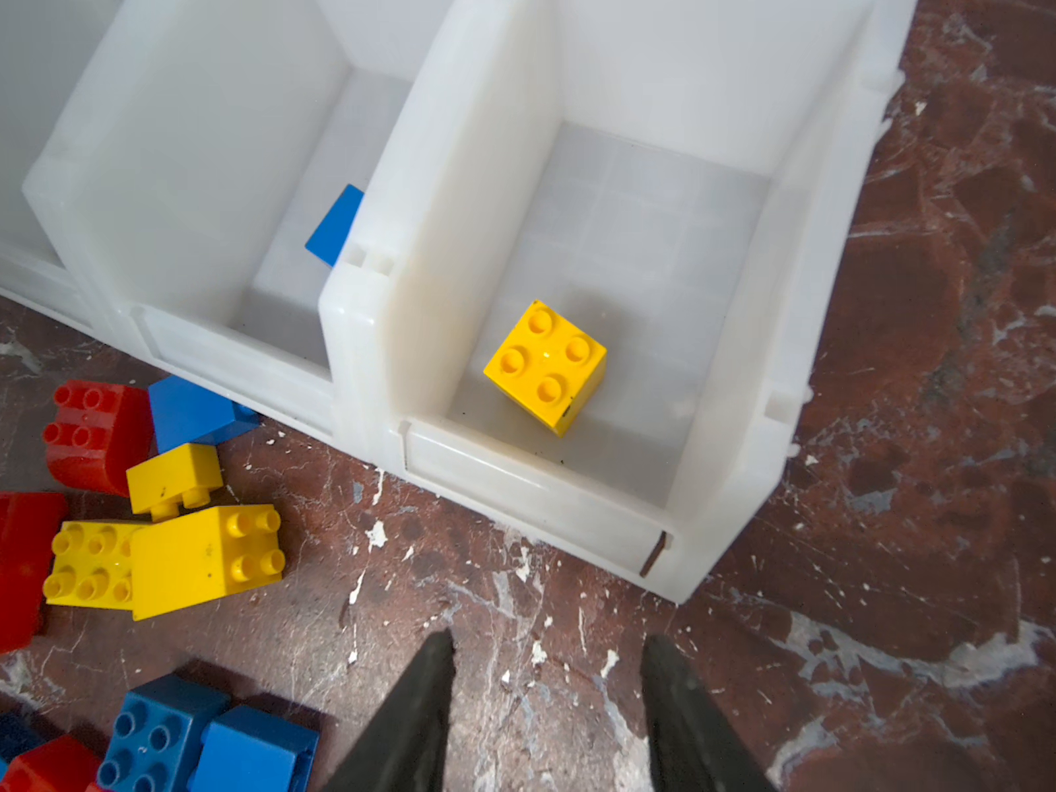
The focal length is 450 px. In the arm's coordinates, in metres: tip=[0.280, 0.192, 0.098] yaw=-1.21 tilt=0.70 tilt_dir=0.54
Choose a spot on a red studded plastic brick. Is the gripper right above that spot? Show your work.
Red studded plastic brick: pixel (98, 438)
Where the gripper would land: (568, 581)
Gap right in the picture ≈ -0.207 m
Gap up in the picture ≈ 0.057 m
Picture right, in the arm's axes = (cos(yaw), sin(yaw)) = (cos(-1.21), sin(-1.21)) = (0.353, -0.936)
Picture up, in the arm's axes = (-sin(yaw), cos(yaw)) = (0.936, 0.353)
Move = gap right · picture right + gap up · picture up = -0.207 · (0.353, -0.936) + 0.057 · (0.936, 0.353) = (-0.020, 0.214) m
Goal = tip + move = (0.280, 0.192) + (-0.020, 0.214) = (0.260, 0.406) m
Length of the move = √((-0.020)² + 0.214²) = 0.215 m
Lined up (within 0.02 m)? 0.215 ≥ 0.02, so no
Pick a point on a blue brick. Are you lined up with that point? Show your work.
Blue brick: pixel (168, 707)
Where the gripper would land: (568, 581)
Gap right in the picture ≈ -0.156 m
Gap up in the picture ≈ -0.044 m
Picture right, in the arm's axes = (cos(yaw), sin(yaw)) = (cos(-1.21), sin(-1.21)) = (0.353, -0.936)
Picture up, in the arm's axes = (-sin(yaw), cos(yaw)) = (0.936, 0.353)
Move = gap right · picture right + gap up · picture up = -0.156 · (0.353, -0.936) + (-0.044) · (0.936, 0.353) = (-0.096, 0.130) m
Goal = tip + move = (0.280, 0.192) + (-0.096, 0.130) = (0.184, 0.322) m
Length of the move = √((-0.096)² + 0.130²) = 0.162 m
Lined up (within 0.02 m)? 0.162 ≥ 0.02, so no
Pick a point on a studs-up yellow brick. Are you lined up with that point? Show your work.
Studs-up yellow brick: pixel (546, 367)
Where the gripper would land: (568, 581)
Gap right in the picture ≈ -0.003 m
Gap up in the picture ≈ 0.073 m
Picture right, in the arm's axes = (cos(yaw), sin(yaw)) = (cos(-1.21), sin(-1.21)) = (0.353, -0.936)
Picture up, in the arm's axes = (-sin(yaw), cos(yaw)) = (0.936, 0.353)
Move = gap right · picture right + gap up · picture up = -0.003 · (0.353, -0.936) + 0.073 · (0.936, 0.353) = (0.067, 0.029) m
Goal = tip + move = (0.280, 0.192) + (0.067, 0.029) = (0.347, 0.221) m
Length of the move = √(0.067² + 0.029²) = 0.073 m
Lined up (within 0.02 m)? 0.073 ≥ 0.02, so no
